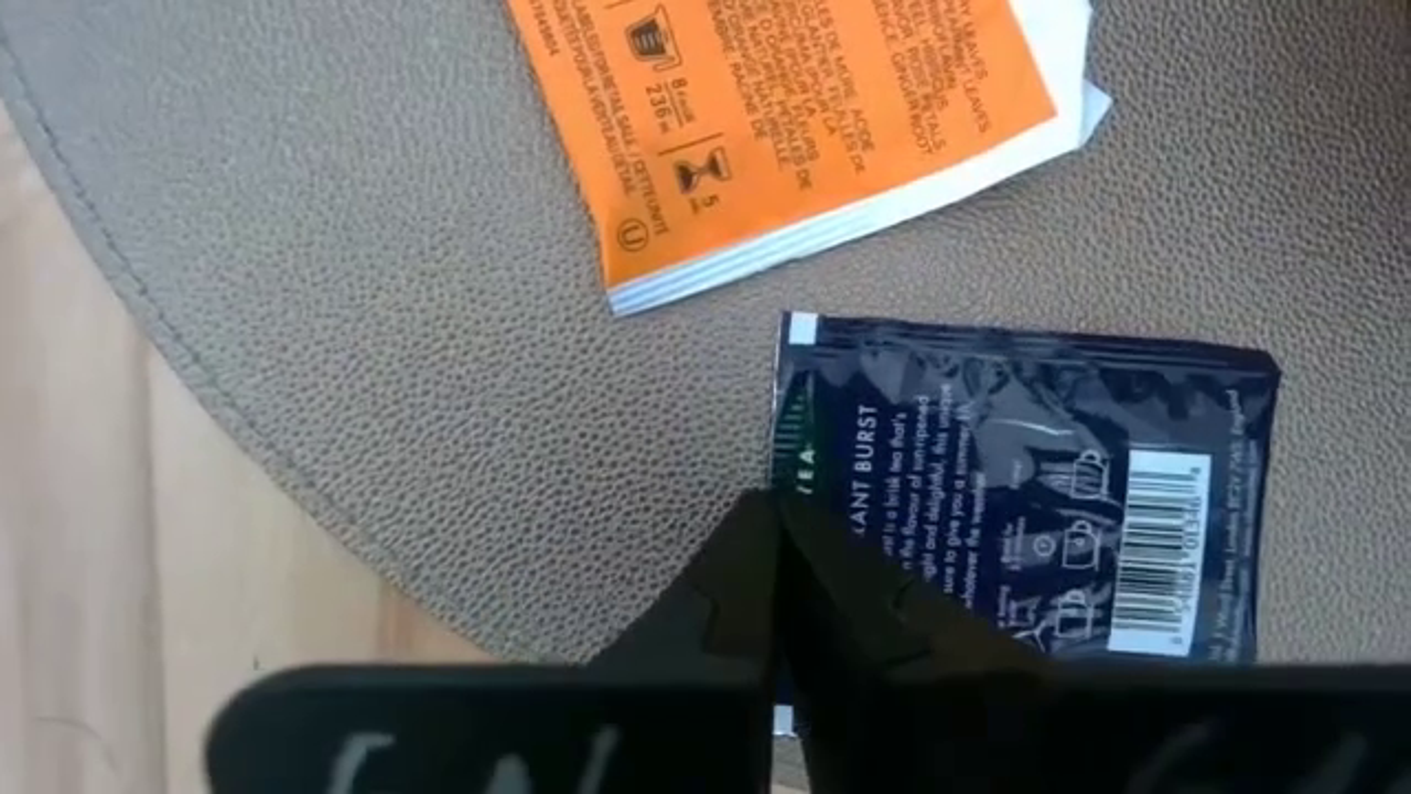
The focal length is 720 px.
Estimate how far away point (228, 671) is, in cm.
10.2
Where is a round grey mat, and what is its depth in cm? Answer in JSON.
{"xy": [334, 290], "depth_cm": 10.2}
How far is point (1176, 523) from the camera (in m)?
0.109
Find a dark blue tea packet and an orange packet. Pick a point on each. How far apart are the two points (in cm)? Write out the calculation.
Dark blue tea packet: pixel (1037, 486), depth ≈ 10.7 cm
Orange packet: pixel (794, 111), depth ≈ 10.3 cm
Offset in the image plane ≈ 6.6 cm
Depth offset = 10.7 - 10.3 = 0.4 cm
Total distance = √(offset in the image plane² + depth offset²) = √(6.6² + 0.4²) = 6.6 cm
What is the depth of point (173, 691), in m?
0.101
